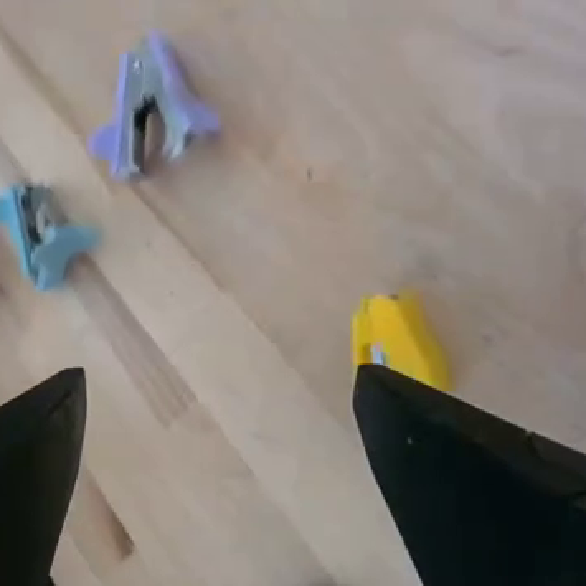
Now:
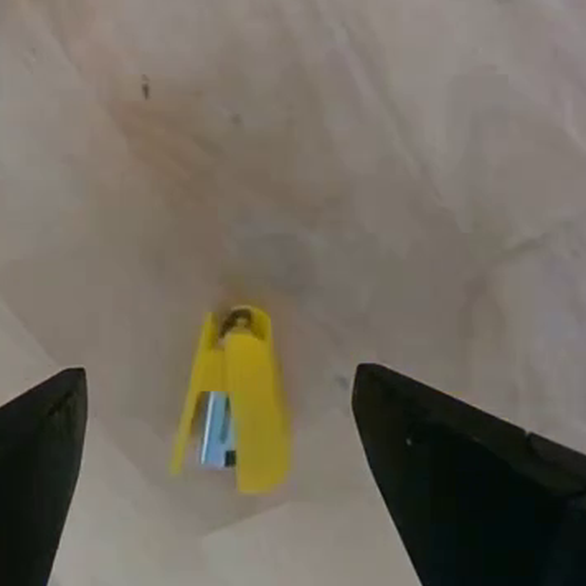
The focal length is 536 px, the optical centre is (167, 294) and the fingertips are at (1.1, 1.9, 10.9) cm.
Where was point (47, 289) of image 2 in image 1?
[274, 300]
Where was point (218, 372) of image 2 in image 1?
[368, 327]
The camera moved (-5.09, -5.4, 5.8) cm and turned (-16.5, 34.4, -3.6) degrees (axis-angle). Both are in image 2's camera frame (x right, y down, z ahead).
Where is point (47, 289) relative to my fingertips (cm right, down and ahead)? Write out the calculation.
Same point in image 1: (274, 300)
Lens distortion: small
Without the rotation = (274, 300) rotated by (16.5, -34.4, 3.6) degrees = (-62, 128)
Parallax in y = 128 − 289 = -161 px
Pixels from centre = 128 − 294 = -166 px
Depth = (focal length × move down − pixels from centre × move ahead) / parallax = (536 × (-5.4) − (-166) × 5.8) / (-161) = (-2894.4 − (-962.8)) / (-161) = -1931.6 / (-161) = 12.0 cm
Right of the camera = (x − centre x) × depth / focal length = (47 − 167) × 12.0 / 536 = -2.7 cm
Down from the camera = (y − centre y) × depth / focal length = (289 − 294) × 12.0 / 536 = -0.1 cm
From the fingertips = (right, down, depth) − fingertips = (-2.7, -0.1, 12.0) − (1.1, 1.9, 10.9) = (-3.8, -2.0, 1.1) cm
Would closing now pinch that exact spot? no
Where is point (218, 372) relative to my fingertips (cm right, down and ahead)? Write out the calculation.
Same point in image 1: (368, 327)
Lens distortion: small
Without the rotation = (368, 327) rotated by (16.5, -34.4, 3.6) degrees = (36, 169)
Parallax in y = 169 − 372 = -203 px
Pixels from centre = 169 − 294 = -125 px
Depth = (focal length × move down − pixels from centre × move ahead) / parallax = (536 × (-5.4) − (-125) × 5.8) / (-203) = (-2894.4 − (-725)) / (-203) = -2169.4 / (-203) = 10.7 cm
Right of the camera = (x − centre x) × depth / focal length = (218 − 167) × 10.7 / 536 = 1.0 cm
Down from the camera = (y − centre y) × depth / focal length = (372 − 294) × 10.7 / 536 = 1.6 cm
From the fingertips = (right, down, depth) − fingertips = (1.0, 1.6, 10.7) − (1.1, 1.9, 10.9) = (-0.1, -0.3, -0.2) cm
Would closing now pinch that exact spot? yes
